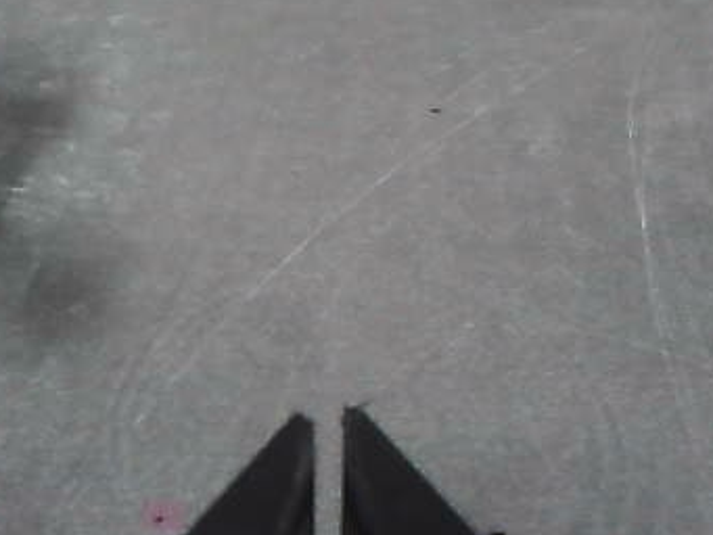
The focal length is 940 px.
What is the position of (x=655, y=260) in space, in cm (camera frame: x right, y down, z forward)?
(11.4, -0.3, 36.5)

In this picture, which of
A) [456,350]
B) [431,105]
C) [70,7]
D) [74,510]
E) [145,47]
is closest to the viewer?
[74,510]

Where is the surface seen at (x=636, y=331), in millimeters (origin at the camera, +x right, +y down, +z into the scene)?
(96, 22, 330)

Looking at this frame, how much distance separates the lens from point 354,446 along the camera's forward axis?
11.1 cm

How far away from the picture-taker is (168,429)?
278 millimetres

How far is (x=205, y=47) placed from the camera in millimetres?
493

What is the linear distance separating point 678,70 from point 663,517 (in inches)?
12.21

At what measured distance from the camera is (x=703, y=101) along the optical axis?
0.479 meters

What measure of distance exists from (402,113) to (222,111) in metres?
0.086

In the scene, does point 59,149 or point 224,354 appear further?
point 59,149

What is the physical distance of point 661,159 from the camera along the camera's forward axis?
0.430 m

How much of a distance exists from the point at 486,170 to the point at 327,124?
77 mm

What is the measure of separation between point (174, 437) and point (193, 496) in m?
0.022

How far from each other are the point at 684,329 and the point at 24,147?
0.900 feet

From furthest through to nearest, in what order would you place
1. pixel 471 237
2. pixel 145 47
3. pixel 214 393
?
pixel 145 47
pixel 471 237
pixel 214 393

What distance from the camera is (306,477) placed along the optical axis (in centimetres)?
10.5

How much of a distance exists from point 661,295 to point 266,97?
20.7cm

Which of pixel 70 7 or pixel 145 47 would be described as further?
pixel 70 7

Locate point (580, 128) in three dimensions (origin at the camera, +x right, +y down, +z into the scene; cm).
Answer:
(10.6, -6.6, 44.7)

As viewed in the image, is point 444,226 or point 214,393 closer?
point 214,393

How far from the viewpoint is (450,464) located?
0.906 feet

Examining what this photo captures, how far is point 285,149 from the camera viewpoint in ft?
1.354

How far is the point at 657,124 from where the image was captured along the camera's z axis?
0.456 m
